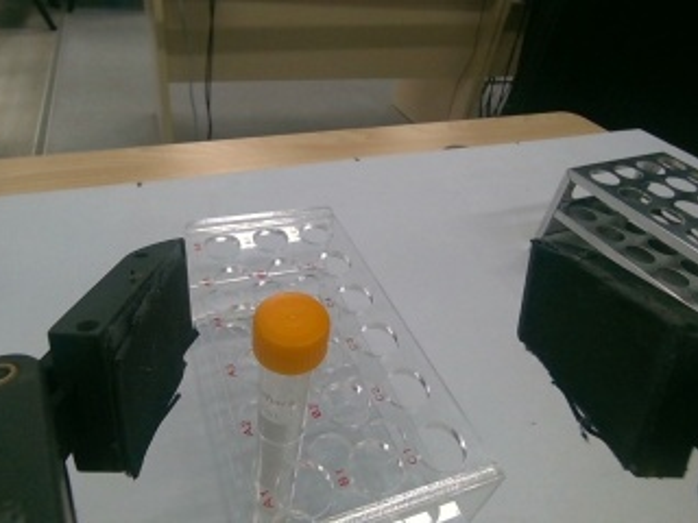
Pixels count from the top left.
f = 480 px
Depth to the lone orange-capped tube seen at [286, 384], please.
5.1 inches
Depth to the surface at [537, 386], please.
11.0 inches
Depth to the surface at [203, 306], please.
7.6 inches
Depth to the surface at [487, 273], please.
13.9 inches
Depth to the surface at [644, 380], please.
3.1 inches
Depth to the surface at [456, 245], please.
14.7 inches
